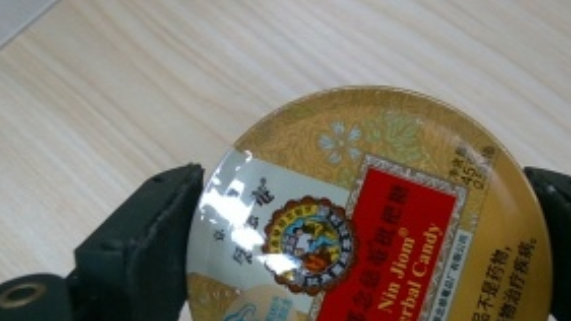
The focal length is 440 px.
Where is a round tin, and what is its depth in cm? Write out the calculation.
Position in the image: (368, 250)
Endpoints: (189, 247), (547, 247)
Size in the image = 547 - 189 = 358 px
Actual size ≈ 6.0 cm
Distance from the camera = focal length * actual size / size in the image = 440 * 6.0 / 358 = 7.4 cm
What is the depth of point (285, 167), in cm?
7.5
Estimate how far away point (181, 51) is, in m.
0.205
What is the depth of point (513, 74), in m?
0.204
